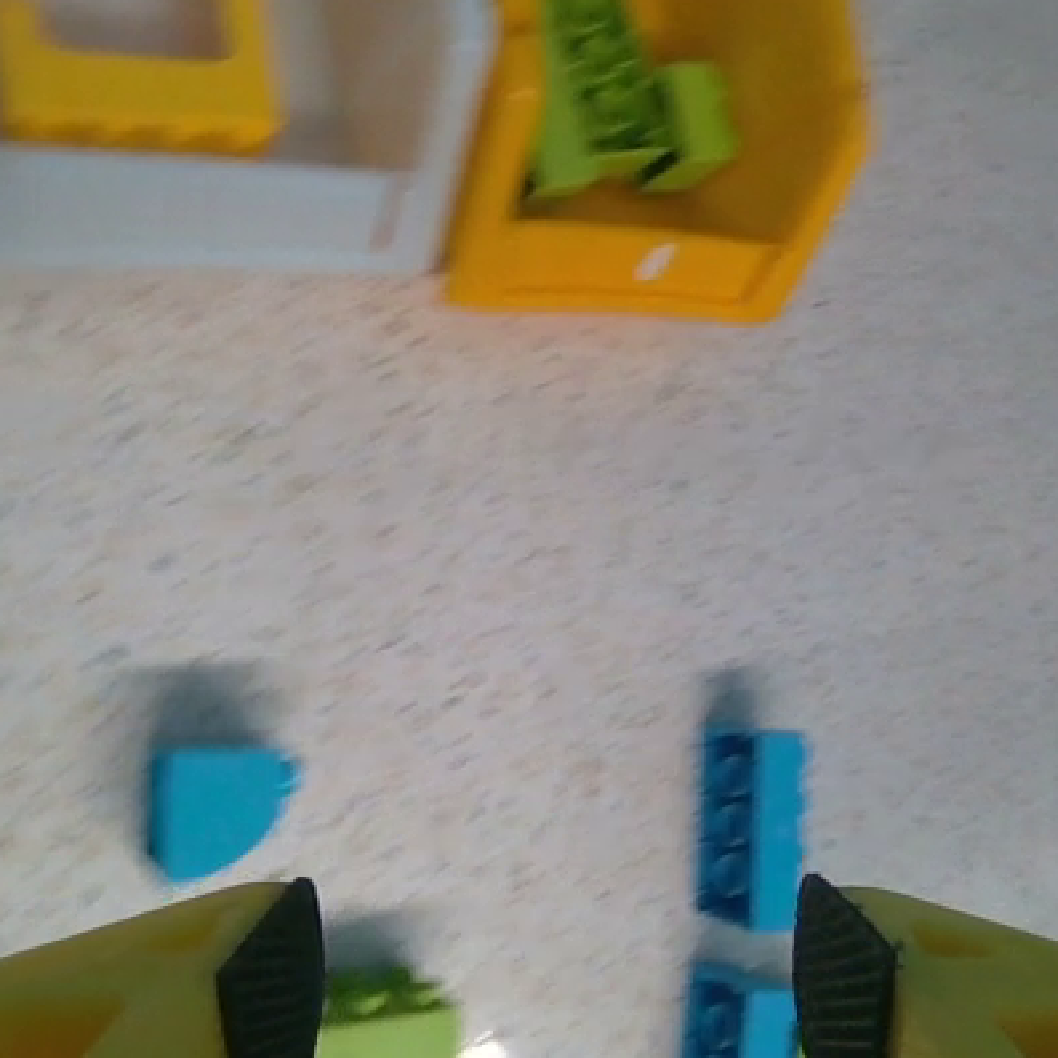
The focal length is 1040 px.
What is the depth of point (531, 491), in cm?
33.1
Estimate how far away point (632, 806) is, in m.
0.34
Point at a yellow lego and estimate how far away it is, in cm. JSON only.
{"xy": [57, 91], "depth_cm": 23.7}
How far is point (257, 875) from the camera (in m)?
0.28
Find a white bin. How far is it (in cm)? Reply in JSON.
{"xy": [382, 3], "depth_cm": 27.0}
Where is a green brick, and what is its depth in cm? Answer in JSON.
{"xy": [390, 1024], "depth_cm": 26.3}
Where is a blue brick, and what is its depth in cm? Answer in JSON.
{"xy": [750, 768], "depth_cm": 33.6}
